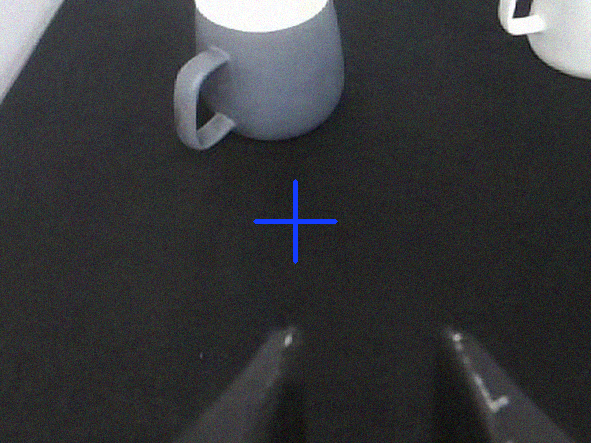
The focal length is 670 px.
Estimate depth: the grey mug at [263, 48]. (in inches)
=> 14.5
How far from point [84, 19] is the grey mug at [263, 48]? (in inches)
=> 8.1
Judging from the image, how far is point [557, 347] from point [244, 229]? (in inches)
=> 6.6
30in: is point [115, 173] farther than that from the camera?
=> No
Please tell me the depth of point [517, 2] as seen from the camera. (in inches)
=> 19.5
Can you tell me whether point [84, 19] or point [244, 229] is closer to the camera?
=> point [244, 229]
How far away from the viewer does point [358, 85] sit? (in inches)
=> 17.3
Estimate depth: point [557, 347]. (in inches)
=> 12.1
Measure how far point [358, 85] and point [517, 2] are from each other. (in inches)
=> 6.2
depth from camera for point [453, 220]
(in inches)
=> 14.2
